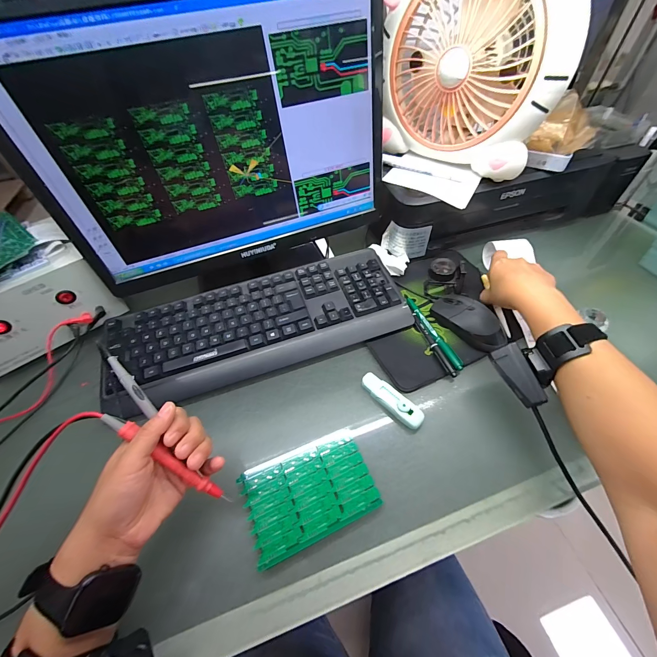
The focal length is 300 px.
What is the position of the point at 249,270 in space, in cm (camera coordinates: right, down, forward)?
(-15.0, -11.0, 56.8)

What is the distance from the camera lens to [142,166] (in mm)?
359

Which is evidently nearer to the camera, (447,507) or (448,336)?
(447,507)

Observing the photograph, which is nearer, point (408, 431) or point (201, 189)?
point (408, 431)

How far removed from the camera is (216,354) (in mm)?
409

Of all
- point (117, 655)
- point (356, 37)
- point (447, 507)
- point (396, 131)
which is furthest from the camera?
point (396, 131)

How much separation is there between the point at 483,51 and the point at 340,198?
264mm

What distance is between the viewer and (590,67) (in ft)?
1.97

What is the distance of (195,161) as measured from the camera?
373mm

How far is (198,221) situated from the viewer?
0.74m

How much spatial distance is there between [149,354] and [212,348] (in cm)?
8.8

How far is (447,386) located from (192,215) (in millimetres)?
668

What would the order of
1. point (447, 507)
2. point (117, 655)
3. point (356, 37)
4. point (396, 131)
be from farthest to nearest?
point (396, 131)
point (356, 37)
point (447, 507)
point (117, 655)

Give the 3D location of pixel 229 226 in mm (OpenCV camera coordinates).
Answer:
(-271, -280, 818)

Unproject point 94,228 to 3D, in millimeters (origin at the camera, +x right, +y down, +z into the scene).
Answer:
(-298, -127, 382)

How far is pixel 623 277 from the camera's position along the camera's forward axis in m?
0.54

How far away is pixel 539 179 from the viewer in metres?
0.49

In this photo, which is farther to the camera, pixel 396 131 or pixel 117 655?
pixel 396 131

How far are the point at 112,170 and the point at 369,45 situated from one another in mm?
342

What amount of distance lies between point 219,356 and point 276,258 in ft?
0.80

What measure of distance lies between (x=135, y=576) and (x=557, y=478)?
42.0 centimetres

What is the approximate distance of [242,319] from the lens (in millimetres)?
437

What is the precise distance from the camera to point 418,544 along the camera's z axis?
11.81 inches
